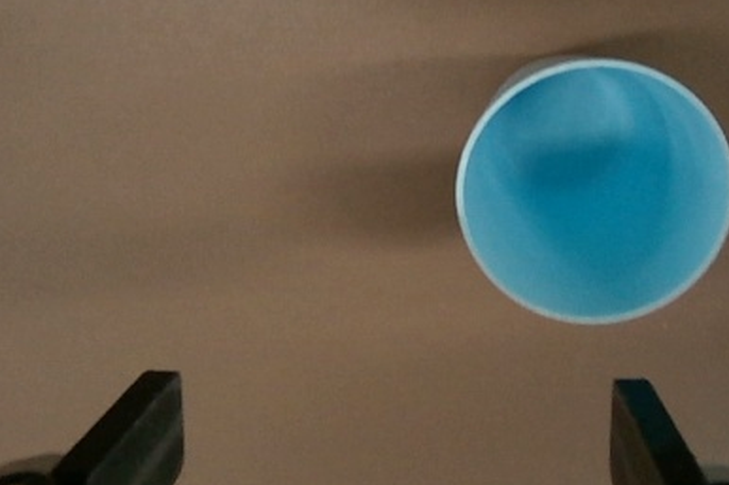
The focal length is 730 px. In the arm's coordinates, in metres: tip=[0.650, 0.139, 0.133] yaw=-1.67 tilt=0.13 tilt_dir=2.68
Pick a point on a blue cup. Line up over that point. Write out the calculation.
Blue cup: pixel (595, 183)
Spot straight below the gripper: (434, 218)
Gap right in the picture ≈ 0.064 m
Gap up in the picture ≈ 0.015 m
Picture right, in the arm's axes = (cos(yaw), sin(yaw)) = (cos(-1.67), sin(-1.67)) = (-0.099, -0.995)
Picture up, in the arm's axes = (-sin(yaw), cos(yaw)) = (0.995, -0.099)
Move = gap right × picture right + gap up × picture up = 0.064 × (-0.099, -0.995) + 0.015 × (0.995, -0.099) = (0.009, -0.065) m
Goal = tip + move = (0.650, 0.139) + (0.009, -0.065) = (0.659, 0.074) m
Length of the move = √(0.009² + (-0.065)²) = 0.066 m
Lined up before the move (within 0.02 m)? 0.066 ≥ 0.02, so no
